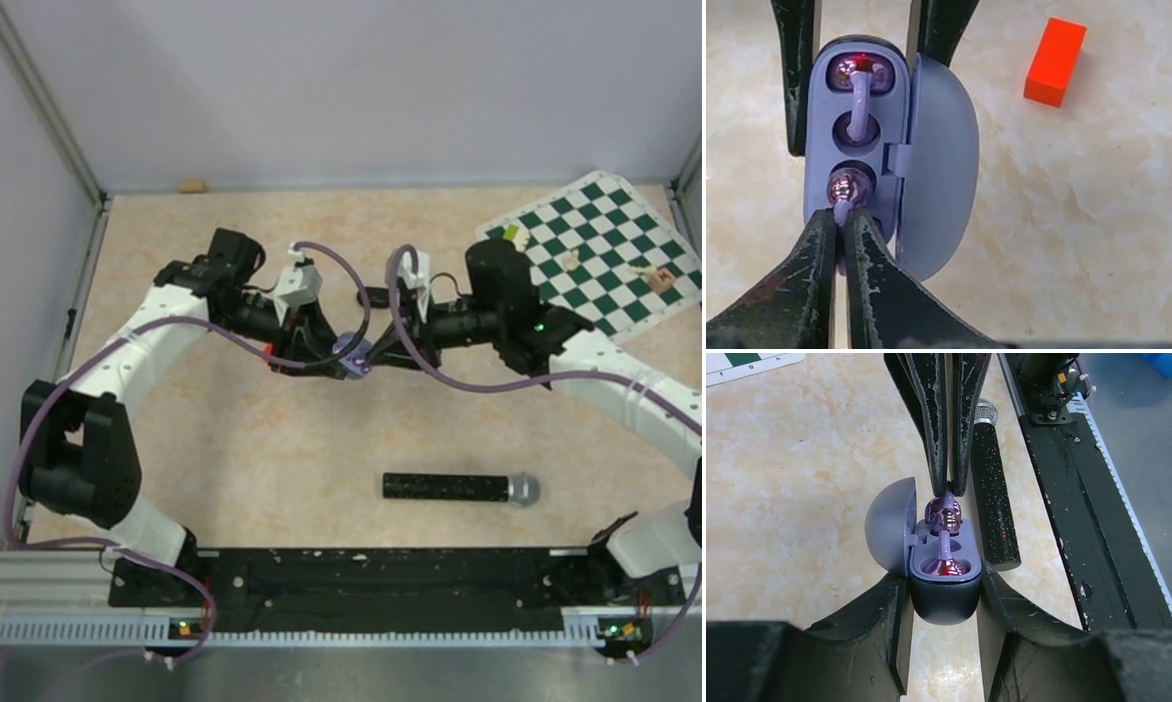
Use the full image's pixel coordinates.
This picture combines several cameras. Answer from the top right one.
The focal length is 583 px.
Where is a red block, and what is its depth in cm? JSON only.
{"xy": [1057, 61], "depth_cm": 36.7}
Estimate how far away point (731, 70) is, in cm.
43.3
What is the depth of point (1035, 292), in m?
0.337
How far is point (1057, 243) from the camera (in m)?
0.346
